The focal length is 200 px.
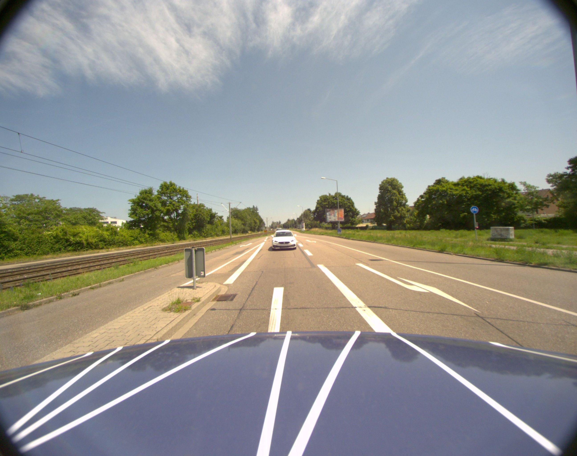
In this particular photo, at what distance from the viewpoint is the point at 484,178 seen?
121ft

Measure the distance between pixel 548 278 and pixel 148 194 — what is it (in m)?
39.3

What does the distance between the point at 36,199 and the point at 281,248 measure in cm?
9040

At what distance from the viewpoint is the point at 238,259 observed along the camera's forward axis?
12.2m

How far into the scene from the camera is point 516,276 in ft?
20.7

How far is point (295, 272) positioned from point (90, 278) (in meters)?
8.11

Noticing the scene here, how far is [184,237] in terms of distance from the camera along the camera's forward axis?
41.6 m

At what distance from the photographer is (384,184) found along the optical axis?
58.4 metres

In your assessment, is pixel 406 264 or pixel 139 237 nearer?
pixel 406 264

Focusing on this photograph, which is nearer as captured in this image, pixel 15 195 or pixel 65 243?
pixel 65 243

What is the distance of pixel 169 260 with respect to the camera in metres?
12.0

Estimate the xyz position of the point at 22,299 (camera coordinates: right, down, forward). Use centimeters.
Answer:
(-734, 190, 556)

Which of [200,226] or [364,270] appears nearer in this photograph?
[364,270]

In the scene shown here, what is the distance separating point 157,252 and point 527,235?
106ft

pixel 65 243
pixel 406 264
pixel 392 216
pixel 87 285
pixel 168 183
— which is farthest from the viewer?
pixel 392 216

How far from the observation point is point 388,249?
14.3 metres

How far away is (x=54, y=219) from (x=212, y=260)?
242 feet

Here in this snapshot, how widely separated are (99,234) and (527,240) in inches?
1632

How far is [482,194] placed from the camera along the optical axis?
113 feet

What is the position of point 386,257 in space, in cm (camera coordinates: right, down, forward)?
(509, 145, 1066)

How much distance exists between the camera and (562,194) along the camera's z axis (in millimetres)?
28697

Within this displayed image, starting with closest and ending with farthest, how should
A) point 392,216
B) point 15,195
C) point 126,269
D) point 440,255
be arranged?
point 126,269 → point 440,255 → point 392,216 → point 15,195

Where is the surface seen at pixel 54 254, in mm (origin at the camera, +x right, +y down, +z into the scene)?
(-22324, 2259, 19251)
